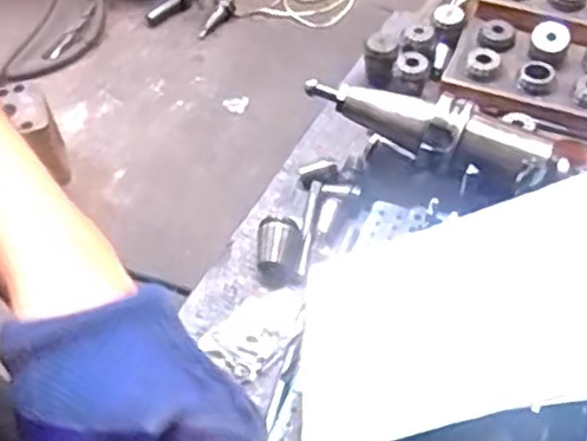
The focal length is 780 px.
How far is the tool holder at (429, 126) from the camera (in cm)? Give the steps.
Endpoints: (304, 86), (554, 162)
True size ~ 20.2 cm
Apparent size = sqrt((554 - 304)**2 + (162 - 86)**2) = 261 px
Distance = focal length * true size / apparent size = 780 * 20.2 / 261 = 60.4 cm
